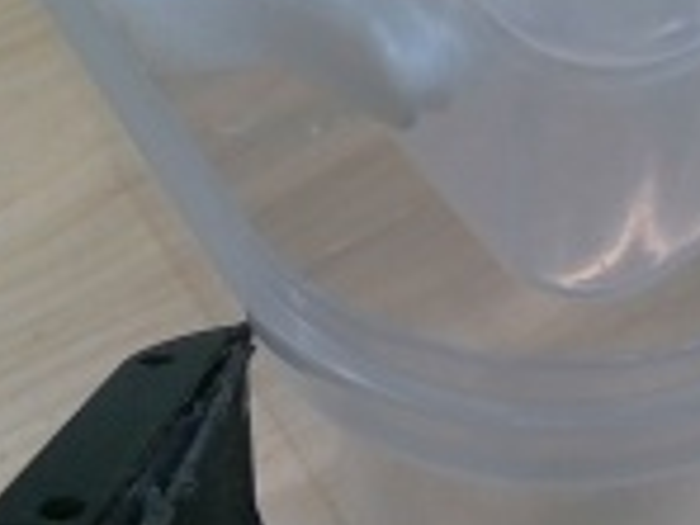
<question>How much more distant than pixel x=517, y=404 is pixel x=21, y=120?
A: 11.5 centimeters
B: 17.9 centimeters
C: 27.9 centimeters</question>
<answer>B</answer>
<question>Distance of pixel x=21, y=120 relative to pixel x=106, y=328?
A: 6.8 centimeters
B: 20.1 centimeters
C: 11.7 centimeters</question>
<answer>A</answer>
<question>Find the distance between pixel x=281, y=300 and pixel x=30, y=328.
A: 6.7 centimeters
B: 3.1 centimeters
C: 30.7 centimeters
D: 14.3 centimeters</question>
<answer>D</answer>
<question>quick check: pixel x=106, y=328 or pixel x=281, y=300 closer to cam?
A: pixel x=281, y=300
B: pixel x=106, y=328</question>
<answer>A</answer>
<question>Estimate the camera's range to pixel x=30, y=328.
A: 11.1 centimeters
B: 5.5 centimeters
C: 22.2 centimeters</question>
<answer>C</answer>
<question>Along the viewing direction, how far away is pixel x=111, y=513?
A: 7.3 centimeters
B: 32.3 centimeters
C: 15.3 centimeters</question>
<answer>A</answer>
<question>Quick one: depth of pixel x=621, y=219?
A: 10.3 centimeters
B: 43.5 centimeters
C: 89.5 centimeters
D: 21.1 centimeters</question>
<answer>D</answer>
